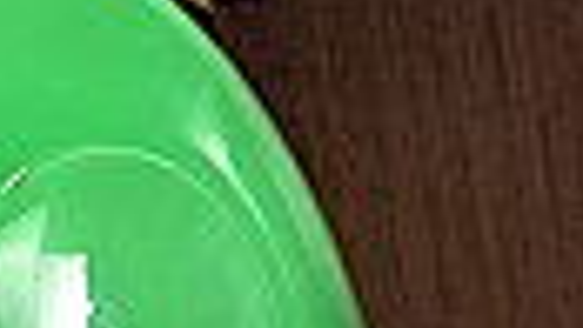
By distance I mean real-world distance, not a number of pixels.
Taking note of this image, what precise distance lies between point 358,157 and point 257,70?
0.222 metres

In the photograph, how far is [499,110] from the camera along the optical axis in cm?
98.6

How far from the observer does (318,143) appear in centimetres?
103.0

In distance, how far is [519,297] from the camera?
1.031 meters

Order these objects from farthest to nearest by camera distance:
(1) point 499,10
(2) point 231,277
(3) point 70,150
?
1. (1) point 499,10
2. (3) point 70,150
3. (2) point 231,277

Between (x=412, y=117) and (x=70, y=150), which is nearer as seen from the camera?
(x=70, y=150)

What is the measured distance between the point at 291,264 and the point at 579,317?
1.034 meters

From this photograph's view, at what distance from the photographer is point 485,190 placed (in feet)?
3.310

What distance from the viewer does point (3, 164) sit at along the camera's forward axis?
0.597 feet

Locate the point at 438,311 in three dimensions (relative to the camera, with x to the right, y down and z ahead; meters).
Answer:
(0.238, 0.241, 1.050)

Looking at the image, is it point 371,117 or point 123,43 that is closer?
point 123,43

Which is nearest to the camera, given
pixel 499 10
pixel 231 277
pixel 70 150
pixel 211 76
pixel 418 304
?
pixel 211 76

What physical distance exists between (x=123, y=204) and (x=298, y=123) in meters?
0.862

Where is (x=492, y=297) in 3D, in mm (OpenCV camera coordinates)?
(319, 214, 1036)

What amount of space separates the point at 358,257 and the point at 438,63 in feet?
1.136

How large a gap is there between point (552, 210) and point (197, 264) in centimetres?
94.3

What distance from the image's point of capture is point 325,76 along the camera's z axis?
1010mm

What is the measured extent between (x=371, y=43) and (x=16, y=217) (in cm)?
86.1

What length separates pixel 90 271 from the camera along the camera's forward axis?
17.6 centimetres

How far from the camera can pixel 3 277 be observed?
18.8 cm

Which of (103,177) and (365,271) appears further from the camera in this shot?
(365,271)

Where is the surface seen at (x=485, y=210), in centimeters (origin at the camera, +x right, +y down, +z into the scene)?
(30.5, 7.3, 101.4)

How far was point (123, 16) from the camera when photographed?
0.124 meters
